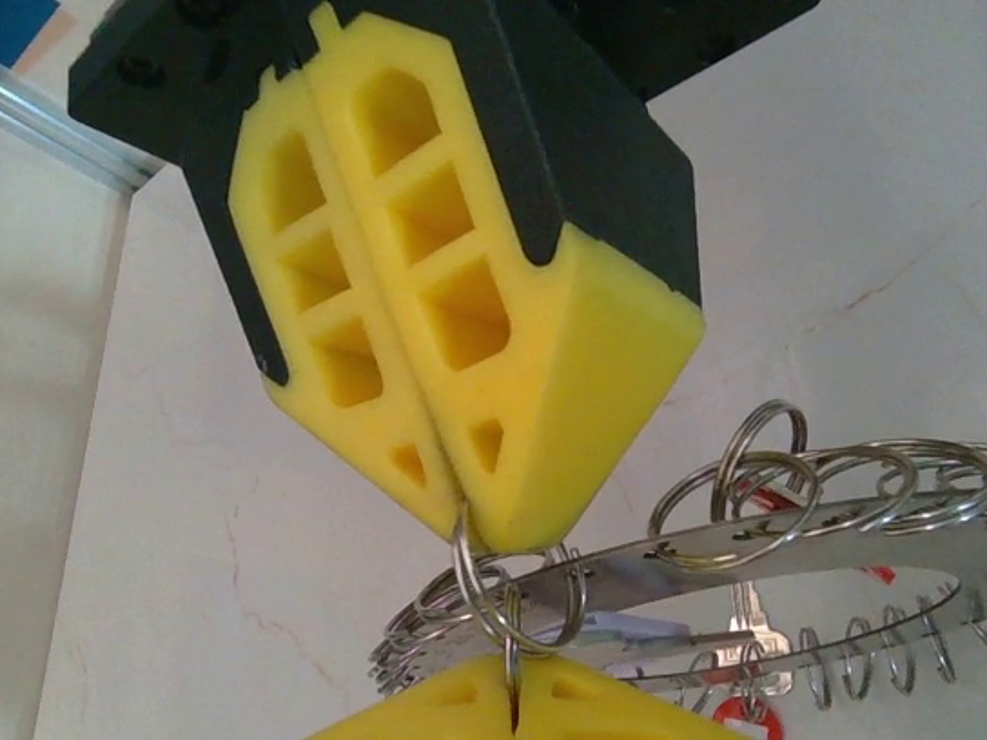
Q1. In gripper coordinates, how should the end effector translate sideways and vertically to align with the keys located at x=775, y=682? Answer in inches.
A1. The in-plane displacement from the gripper axis to the keys located at x=775, y=682 amounts to 3.2 in to the right and 3.8 in down.

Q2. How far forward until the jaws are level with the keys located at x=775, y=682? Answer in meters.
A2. Along the gripper's pointing direction, the keys located at x=775, y=682 lies ahead of the fingertips by 0.097 m.

